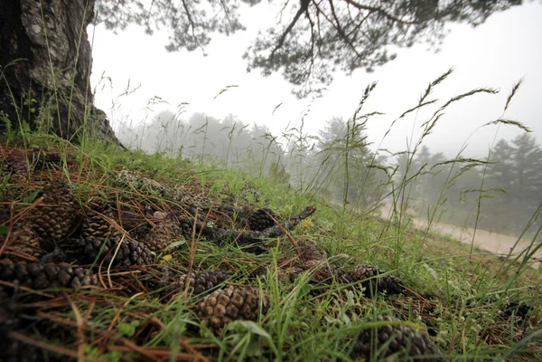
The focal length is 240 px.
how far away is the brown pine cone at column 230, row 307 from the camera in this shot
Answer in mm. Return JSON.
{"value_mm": 174}

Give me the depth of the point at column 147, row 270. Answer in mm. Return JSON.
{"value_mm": 207}

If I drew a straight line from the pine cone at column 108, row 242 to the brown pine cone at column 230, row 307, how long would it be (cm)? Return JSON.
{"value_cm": 12}

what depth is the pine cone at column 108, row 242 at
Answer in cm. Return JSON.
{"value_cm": 20}

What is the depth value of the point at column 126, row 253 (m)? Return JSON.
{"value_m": 0.21}

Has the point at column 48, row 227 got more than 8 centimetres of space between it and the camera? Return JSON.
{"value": true}

